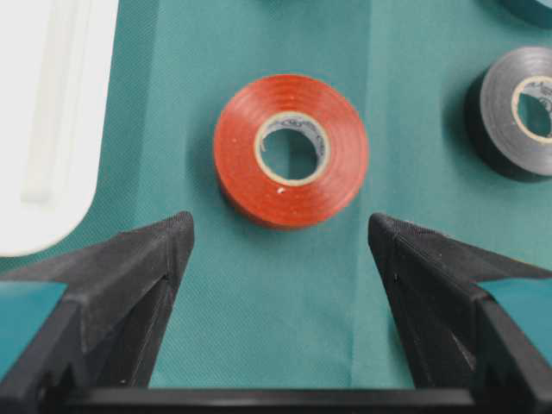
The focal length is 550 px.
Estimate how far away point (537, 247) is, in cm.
28.8
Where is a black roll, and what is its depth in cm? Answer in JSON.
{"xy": [496, 121], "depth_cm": 28.0}
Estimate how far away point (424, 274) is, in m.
0.118
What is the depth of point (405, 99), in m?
0.294
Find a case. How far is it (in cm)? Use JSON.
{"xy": [52, 129], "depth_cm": 26.1}
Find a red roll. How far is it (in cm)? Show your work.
Location: (336, 155)
Opposite edges: (213, 151), (366, 151)
Apparent span = 366 - 213 = 153 px
Real span ≈ 7.4 cm
Distance = focal length * real span / apparent span = 550 * 7.4 / 153 = 26.6 cm
